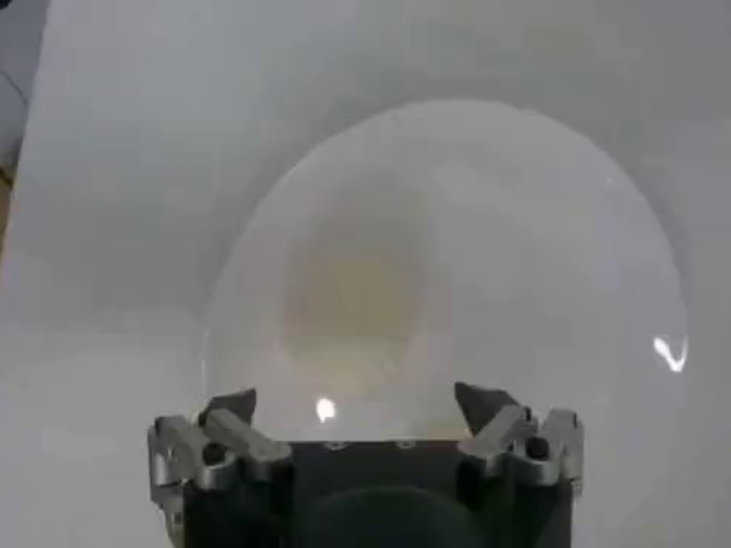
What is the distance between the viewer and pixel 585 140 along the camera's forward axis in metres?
0.329

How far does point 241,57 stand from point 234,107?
30mm

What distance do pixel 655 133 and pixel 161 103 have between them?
32.3cm

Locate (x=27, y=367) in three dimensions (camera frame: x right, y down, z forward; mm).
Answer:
(-188, 52, 256)

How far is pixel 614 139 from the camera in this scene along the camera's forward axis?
33.6 cm

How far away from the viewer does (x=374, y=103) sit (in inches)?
11.68

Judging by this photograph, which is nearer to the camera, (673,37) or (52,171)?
(52,171)

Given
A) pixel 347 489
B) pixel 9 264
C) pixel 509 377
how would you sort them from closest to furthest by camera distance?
pixel 347 489, pixel 9 264, pixel 509 377

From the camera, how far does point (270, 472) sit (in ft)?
0.399

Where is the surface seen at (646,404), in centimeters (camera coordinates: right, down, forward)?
(19.6, 9.1, 34.7)

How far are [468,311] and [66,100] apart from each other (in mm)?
265

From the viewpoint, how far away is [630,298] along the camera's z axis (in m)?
0.341

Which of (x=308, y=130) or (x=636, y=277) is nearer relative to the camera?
(x=308, y=130)

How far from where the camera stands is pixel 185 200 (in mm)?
272

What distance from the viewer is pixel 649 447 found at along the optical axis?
34.8cm

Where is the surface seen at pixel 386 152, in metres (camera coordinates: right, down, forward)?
(0.012, -0.073, 0.295)

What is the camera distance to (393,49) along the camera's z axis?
299 mm

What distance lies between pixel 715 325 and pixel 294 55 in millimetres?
346

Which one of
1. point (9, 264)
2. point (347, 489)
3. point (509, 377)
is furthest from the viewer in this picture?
point (509, 377)

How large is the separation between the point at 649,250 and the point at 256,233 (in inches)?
10.45

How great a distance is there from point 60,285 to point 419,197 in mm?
213

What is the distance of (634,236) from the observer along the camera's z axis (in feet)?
1.113
